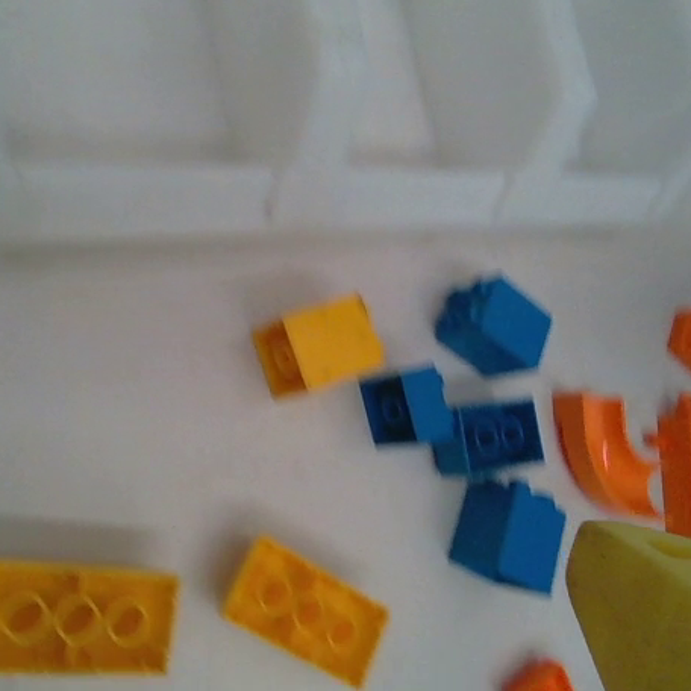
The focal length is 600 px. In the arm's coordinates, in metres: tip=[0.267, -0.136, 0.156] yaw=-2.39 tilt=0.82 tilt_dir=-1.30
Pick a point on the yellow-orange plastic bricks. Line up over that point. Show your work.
Yellow-orange plastic bricks: at (75, 619)
Spot straight below the gripper: (102, 519)
Error right in the image: about -0.011 m
Error up in the image: about -0.029 m
Image right, in the arm's axes = (cos(yaw), sin(yaw)) = (cos(-2.39), sin(-2.39)) = (-0.731, -0.683)
Image up, in the arm's axes = (-sin(yaw), cos(yaw)) = (0.683, -0.731)
Move = error right * image right + error up * image up = -0.011 * (-0.731, -0.683) + (-0.029) * (0.683, -0.731) = (-0.012, 0.029) m
Target = tip + move = (0.267, -0.136) + (-0.012, 0.029) = (0.255, -0.107) m
Length of the move = sqrt((-0.012)^2 + 0.029^2) = 0.031 m
Lined up already (within 0.02 m)? 0.031 >= 0.02, so no
